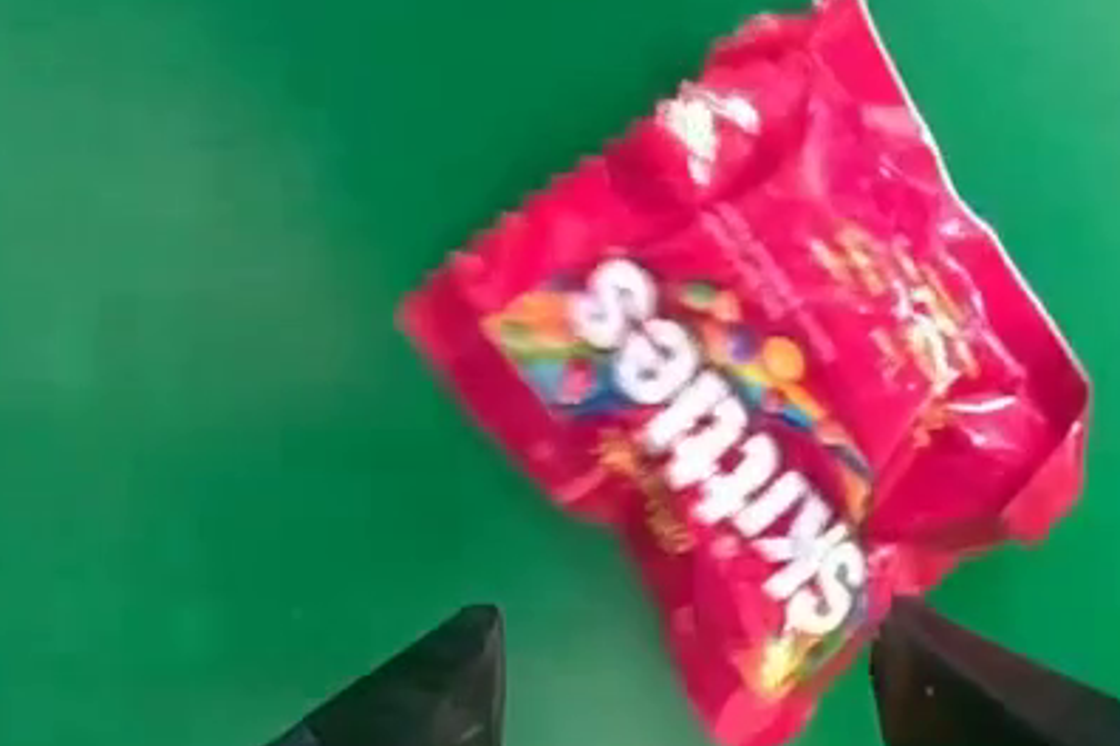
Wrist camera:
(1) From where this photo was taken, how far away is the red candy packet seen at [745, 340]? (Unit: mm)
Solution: about 115 millimeters
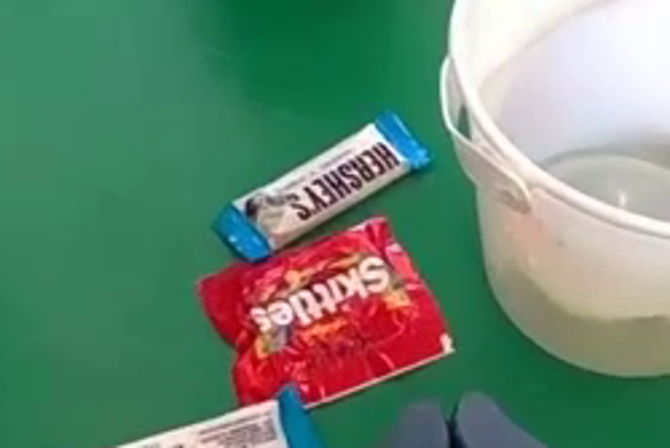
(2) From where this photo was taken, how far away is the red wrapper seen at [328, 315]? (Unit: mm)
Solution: about 336 millimeters
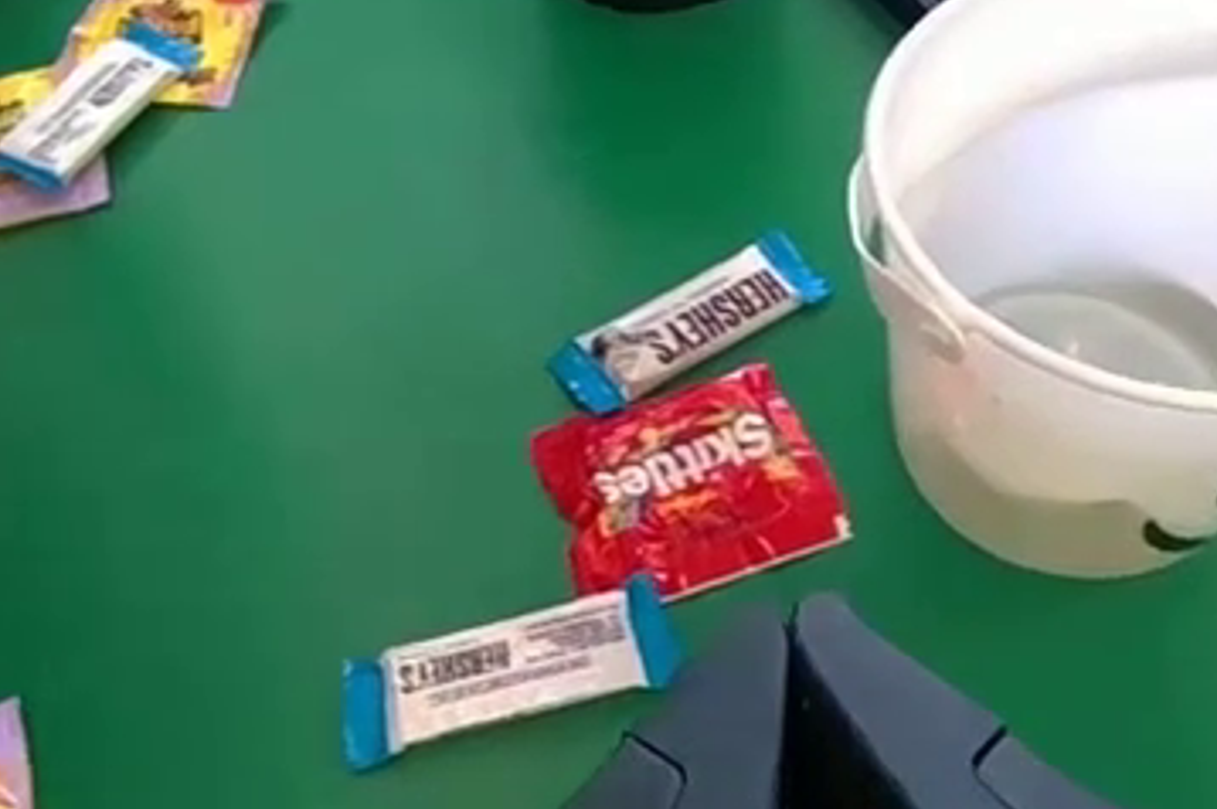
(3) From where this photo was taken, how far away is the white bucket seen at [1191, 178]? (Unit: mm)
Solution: about 329 millimeters
